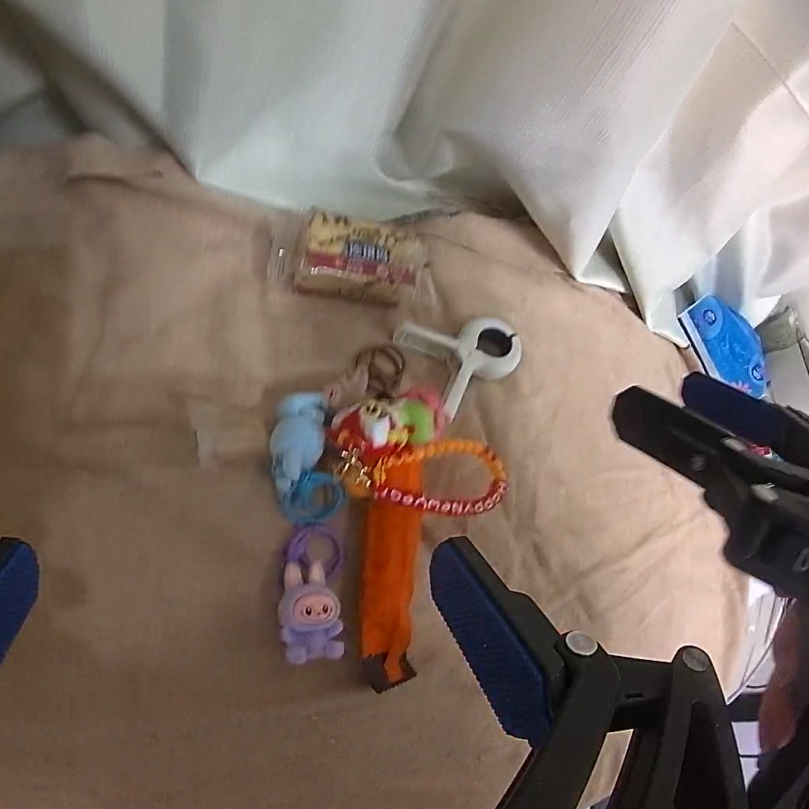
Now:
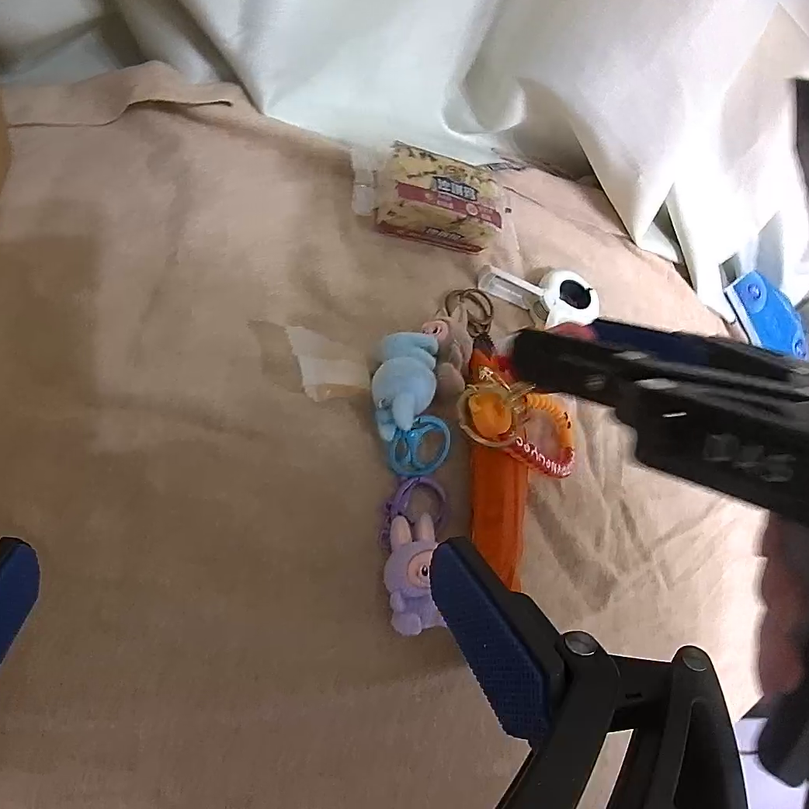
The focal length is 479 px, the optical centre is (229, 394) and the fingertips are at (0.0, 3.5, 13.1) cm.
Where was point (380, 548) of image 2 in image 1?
[276, 588]
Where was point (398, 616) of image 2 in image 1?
[288, 648]
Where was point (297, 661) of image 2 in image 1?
[203, 682]
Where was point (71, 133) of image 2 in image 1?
[17, 206]
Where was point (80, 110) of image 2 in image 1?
[25, 183]
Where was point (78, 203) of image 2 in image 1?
[23, 278]
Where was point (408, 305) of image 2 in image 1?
[318, 364]
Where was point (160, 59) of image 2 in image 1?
[97, 130]
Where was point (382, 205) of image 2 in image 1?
[296, 271]
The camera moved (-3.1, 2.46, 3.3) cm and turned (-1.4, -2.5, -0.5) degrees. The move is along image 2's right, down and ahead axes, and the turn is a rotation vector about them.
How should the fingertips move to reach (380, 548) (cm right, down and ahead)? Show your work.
Match in image 1: (276, 588)
Lens distortion: too large to triangulate
Depth by eye ≈ 18.9 cm
Right of the camera ≈ 6.4 cm
Down from the camera ≈ 6.5 cm
Offset = (right, down, depth) - fingertips = (6.4, 6.5, 18.9) - (0.0, 3.5, 13.1) = (6.4, 3.0, 5.8) cm
Is that point where the fingertips would close? no
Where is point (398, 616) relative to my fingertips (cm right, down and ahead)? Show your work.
Match in image 1: (288, 648)
Lens distortion: too large to triangulate
Depth by eye ≈ 17.0 cm
Right of the camera ≈ 6.8 cm
Down from the camera ≈ 9.0 cm
Offset = (right, down, depth) - fingertips = (6.8, 9.0, 17.0) - (0.0, 3.5, 13.1) = (6.8, 5.5, 3.9) cm
Is that point where the fingertips would close? no
